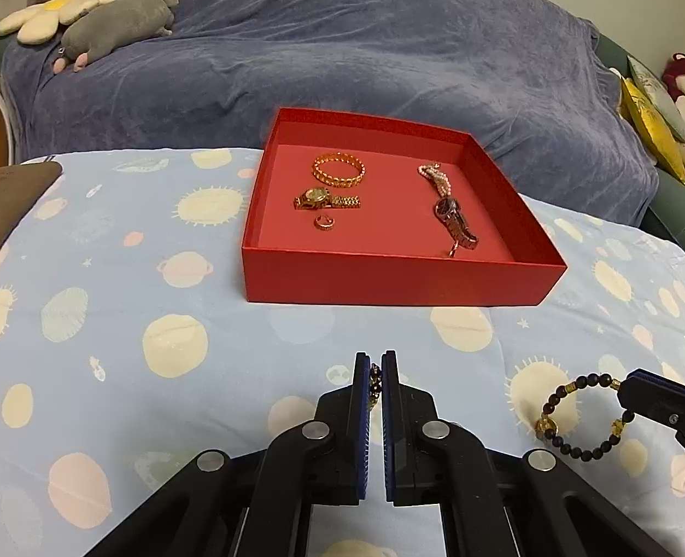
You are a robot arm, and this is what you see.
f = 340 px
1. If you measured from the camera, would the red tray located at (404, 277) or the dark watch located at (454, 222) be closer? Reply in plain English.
That would be the red tray.
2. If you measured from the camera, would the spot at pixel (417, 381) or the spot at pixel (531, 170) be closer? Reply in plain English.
That would be the spot at pixel (417, 381).
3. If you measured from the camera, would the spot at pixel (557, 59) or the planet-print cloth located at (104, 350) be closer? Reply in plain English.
That would be the planet-print cloth located at (104, 350).
